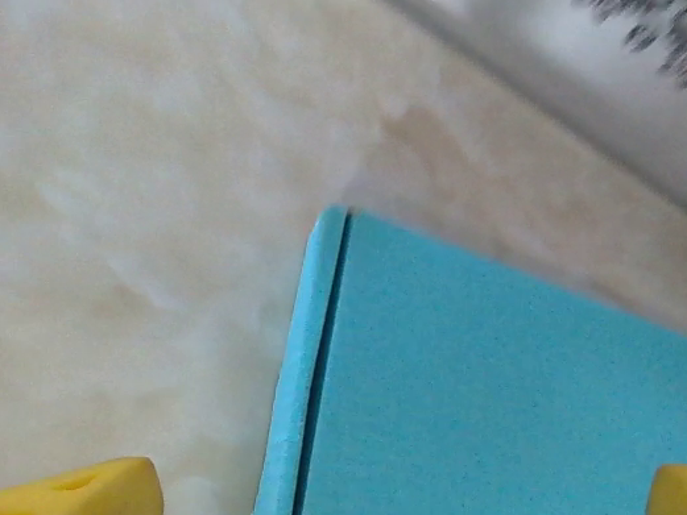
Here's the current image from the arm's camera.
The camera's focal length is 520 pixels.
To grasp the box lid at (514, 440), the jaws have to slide right.
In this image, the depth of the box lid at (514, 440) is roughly 15.1 cm.
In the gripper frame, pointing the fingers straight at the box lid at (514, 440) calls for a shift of 3.2 cm right and 3.1 cm down.
